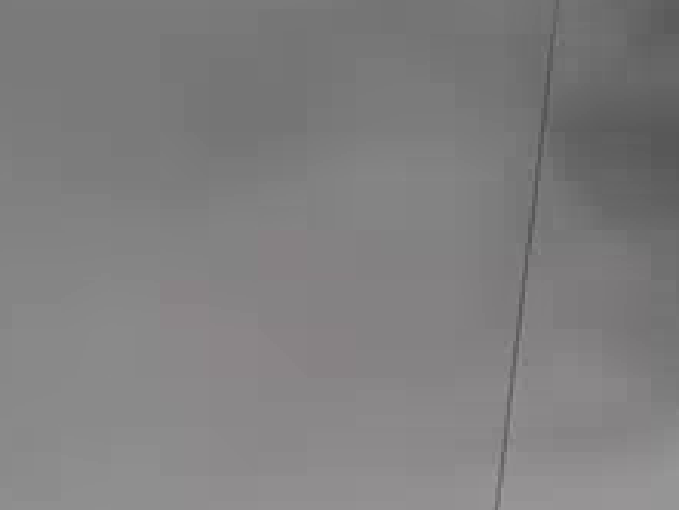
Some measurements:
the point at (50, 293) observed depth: 364 mm.
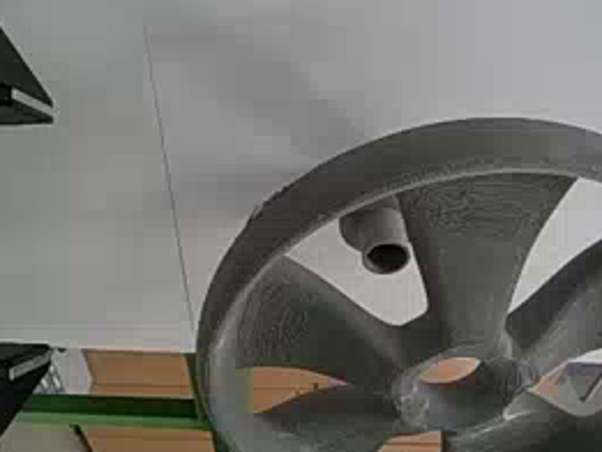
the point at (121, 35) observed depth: 395 mm.
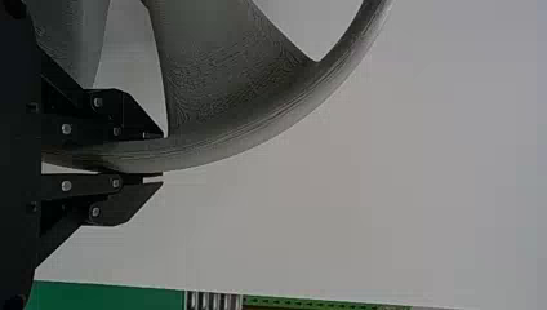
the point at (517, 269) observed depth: 308 mm.
